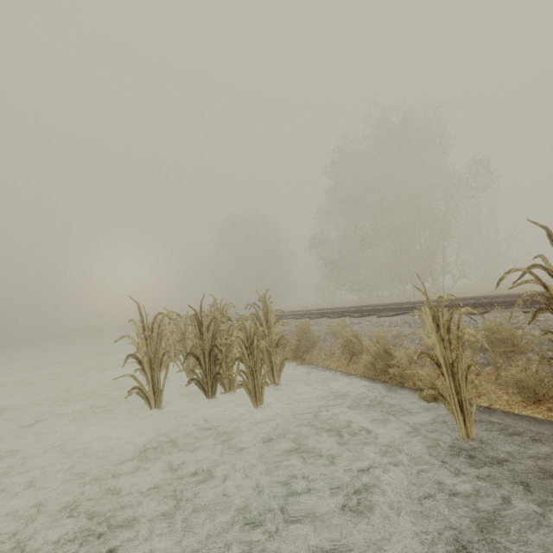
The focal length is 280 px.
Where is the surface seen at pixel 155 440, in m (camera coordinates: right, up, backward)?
(-1.63, -2.20, -3.71)

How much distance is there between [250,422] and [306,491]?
5.57ft

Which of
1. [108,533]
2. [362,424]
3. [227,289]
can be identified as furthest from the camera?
[227,289]

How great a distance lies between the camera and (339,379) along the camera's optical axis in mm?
4973

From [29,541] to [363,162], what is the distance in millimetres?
25959

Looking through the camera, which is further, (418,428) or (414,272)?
(414,272)

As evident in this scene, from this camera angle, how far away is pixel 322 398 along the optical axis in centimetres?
419

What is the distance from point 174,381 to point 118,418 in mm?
2267

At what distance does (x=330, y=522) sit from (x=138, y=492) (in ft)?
6.01

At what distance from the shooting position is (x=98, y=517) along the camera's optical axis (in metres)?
2.36

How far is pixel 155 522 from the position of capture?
2203 mm

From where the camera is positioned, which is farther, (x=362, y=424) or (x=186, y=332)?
(x=186, y=332)

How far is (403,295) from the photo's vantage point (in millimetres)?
22234

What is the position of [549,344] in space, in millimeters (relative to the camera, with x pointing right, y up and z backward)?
(3218, -798, -3254)

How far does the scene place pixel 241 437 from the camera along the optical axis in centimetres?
342

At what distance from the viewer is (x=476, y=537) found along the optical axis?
166 centimetres

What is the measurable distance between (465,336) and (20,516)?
4312 mm

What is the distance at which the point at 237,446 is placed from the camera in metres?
3.22

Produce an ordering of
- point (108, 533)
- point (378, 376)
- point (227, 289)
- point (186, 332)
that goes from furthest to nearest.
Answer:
point (227, 289) → point (186, 332) → point (378, 376) → point (108, 533)

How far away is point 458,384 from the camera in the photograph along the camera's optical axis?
2.55m

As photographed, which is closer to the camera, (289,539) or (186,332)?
(289,539)

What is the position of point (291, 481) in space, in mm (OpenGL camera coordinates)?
(134, -1822, -2455)

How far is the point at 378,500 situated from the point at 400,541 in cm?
35
